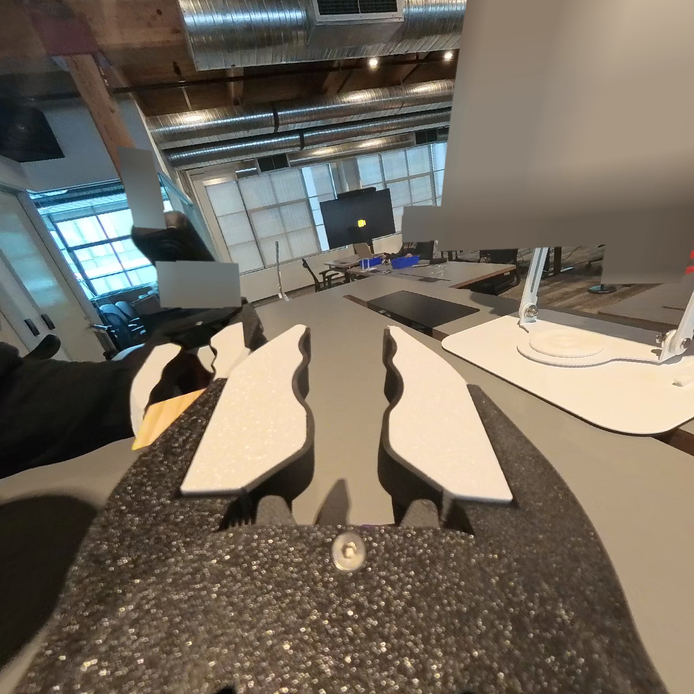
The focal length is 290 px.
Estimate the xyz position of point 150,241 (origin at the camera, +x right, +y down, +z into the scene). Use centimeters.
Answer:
(-15.0, -8.1, 22.3)

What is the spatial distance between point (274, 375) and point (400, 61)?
5.313 metres

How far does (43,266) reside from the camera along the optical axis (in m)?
3.057

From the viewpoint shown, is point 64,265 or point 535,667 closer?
point 535,667

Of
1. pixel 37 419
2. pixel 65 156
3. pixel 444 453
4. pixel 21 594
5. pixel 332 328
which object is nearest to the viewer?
pixel 444 453

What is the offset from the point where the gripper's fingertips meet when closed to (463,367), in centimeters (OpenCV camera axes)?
(12.9, 3.3, 17.9)

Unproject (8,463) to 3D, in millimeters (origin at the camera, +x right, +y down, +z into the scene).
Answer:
(-372, 129, 321)

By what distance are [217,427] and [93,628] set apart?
0.038 meters

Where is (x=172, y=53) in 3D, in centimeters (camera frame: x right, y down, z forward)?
(-143.7, -241.1, 239.3)

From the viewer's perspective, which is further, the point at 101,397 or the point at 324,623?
the point at 101,397

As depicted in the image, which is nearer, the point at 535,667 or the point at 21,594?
the point at 535,667

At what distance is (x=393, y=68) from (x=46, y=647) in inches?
227.06

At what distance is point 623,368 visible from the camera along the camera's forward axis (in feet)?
0.838

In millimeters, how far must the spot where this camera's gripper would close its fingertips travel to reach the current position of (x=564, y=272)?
5224

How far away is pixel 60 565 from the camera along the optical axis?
0.203 metres

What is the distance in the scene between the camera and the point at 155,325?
7.845ft

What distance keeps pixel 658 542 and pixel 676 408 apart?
11.5 centimetres

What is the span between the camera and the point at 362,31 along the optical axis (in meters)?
2.156

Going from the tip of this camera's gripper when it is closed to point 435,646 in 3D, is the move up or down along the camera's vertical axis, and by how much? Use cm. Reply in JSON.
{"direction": "down", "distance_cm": 5.1}

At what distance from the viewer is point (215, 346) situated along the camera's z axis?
0.225 meters

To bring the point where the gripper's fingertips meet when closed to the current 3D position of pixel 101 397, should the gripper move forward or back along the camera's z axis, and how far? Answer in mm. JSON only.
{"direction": "forward", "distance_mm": 203}

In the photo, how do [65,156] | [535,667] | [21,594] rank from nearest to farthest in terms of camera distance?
[535,667] < [21,594] < [65,156]

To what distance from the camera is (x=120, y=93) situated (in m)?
3.255

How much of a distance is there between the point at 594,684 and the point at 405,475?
3.8 cm

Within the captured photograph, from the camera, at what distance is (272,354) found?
0.336 feet

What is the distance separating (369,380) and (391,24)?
3.016 meters

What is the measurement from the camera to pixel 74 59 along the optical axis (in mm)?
2124
